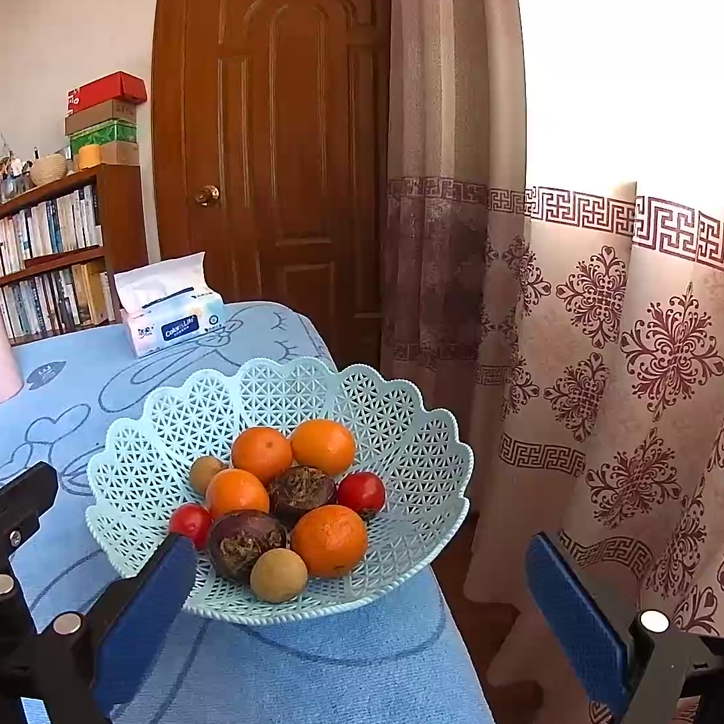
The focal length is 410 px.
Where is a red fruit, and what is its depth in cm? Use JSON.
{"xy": [363, 494], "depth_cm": 23.6}
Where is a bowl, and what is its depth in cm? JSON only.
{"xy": [411, 445], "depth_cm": 26.5}
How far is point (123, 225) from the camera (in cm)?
103.9
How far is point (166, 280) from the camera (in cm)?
46.7
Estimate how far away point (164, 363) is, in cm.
42.1
